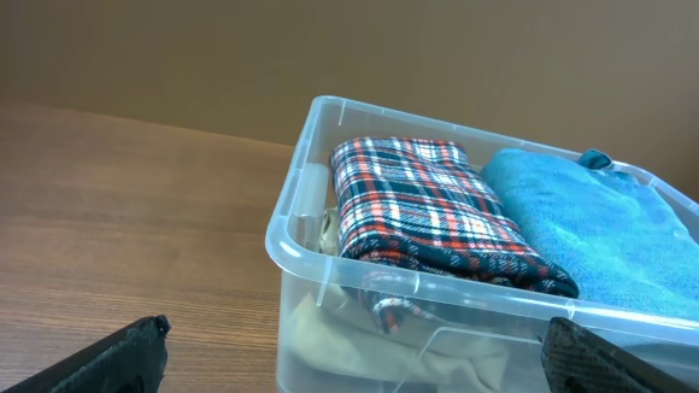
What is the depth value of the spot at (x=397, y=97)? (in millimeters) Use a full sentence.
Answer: The spot at (x=397, y=97) appears at a camera distance of 587 mm.
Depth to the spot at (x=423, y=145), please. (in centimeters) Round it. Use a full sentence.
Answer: The spot at (x=423, y=145) appears at a camera distance of 40 cm.
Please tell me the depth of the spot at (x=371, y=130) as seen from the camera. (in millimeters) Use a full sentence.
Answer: The spot at (x=371, y=130) appears at a camera distance of 432 mm.
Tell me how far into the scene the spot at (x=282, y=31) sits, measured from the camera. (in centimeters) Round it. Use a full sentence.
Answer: Measured from the camera, the spot at (x=282, y=31) is 53 cm away.
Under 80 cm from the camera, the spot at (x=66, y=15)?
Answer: Yes.
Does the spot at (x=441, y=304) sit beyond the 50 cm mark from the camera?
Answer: No.
